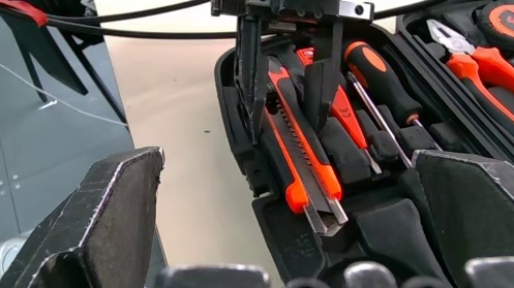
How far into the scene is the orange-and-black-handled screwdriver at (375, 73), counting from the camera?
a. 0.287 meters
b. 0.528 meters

a

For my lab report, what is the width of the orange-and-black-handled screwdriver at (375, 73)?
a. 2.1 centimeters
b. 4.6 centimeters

a

